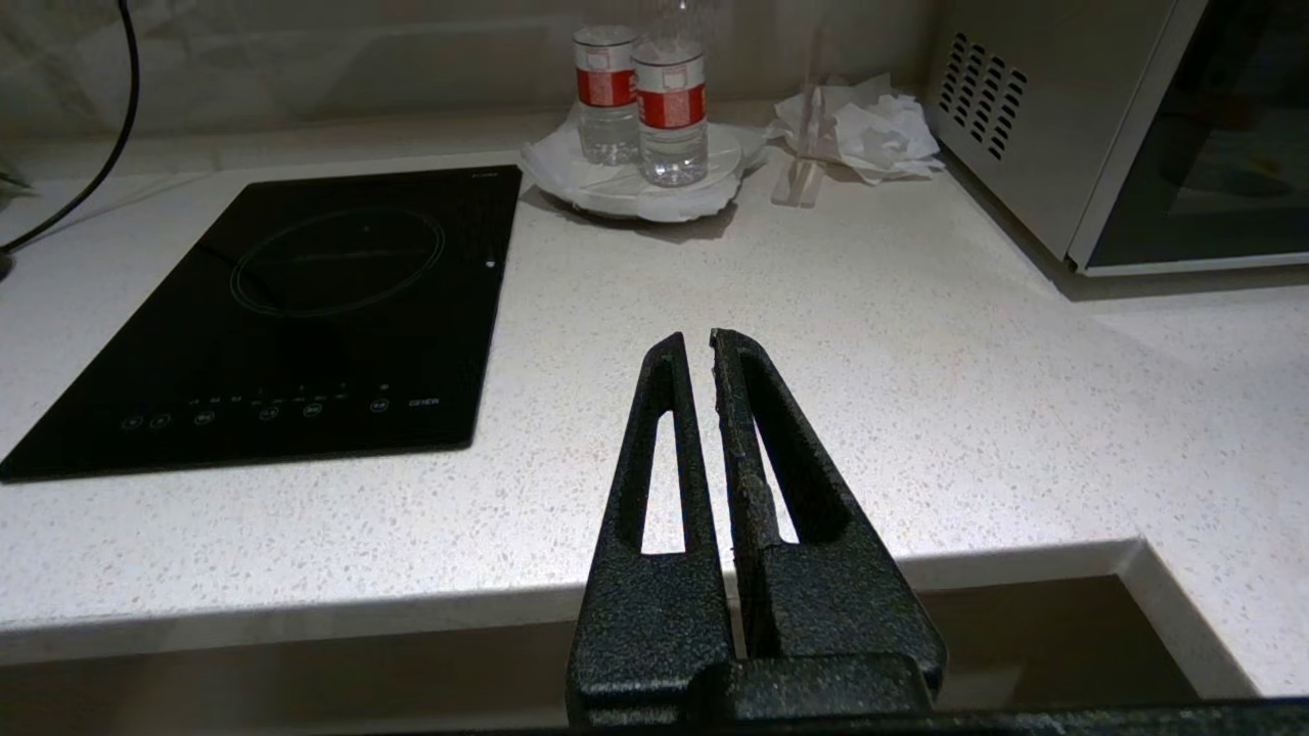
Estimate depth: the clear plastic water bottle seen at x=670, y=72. ~55.9 cm
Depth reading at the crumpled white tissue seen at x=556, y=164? ~64.9 cm
